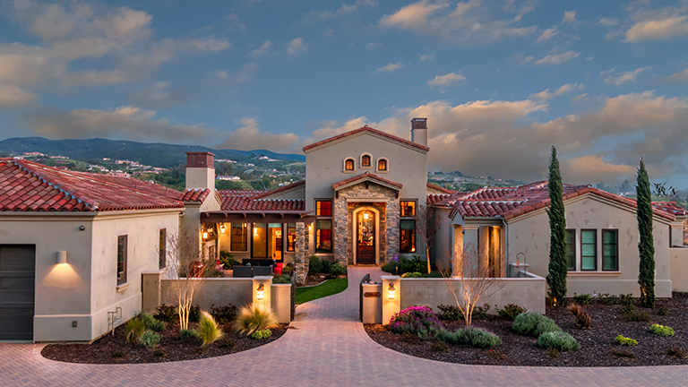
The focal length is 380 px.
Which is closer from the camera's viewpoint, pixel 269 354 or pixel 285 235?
pixel 269 354

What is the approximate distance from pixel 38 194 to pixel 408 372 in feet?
33.2

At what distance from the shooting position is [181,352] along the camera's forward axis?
30.2 ft

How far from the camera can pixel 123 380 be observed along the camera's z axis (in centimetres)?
759

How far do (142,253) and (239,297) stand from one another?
11.6 ft

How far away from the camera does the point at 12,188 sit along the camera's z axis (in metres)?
10.1

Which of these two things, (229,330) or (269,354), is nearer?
(269,354)

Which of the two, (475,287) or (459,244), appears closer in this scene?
(475,287)

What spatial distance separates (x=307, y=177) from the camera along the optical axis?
23844mm

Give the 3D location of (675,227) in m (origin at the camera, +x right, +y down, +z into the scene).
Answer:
(15.14, 1.58, 17.61)

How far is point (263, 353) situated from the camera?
9148 millimetres

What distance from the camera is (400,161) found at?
78.6 feet

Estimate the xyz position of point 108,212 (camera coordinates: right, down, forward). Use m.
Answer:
(-6.15, 0.50, 10.07)

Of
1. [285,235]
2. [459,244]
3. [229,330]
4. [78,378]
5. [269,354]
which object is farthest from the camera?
[285,235]

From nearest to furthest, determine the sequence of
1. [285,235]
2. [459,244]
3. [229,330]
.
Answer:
[229,330]
[459,244]
[285,235]

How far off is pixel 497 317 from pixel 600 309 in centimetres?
411

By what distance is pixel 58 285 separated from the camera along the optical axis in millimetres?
9555

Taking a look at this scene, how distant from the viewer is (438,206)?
2216cm

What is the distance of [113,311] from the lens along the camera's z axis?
10617 mm

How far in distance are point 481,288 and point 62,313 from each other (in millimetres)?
11244

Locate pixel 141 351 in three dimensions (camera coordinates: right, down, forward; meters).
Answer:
(-4.85, 3.78, 9.20)

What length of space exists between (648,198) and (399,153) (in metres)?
12.9

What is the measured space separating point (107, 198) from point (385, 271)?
14.3 m
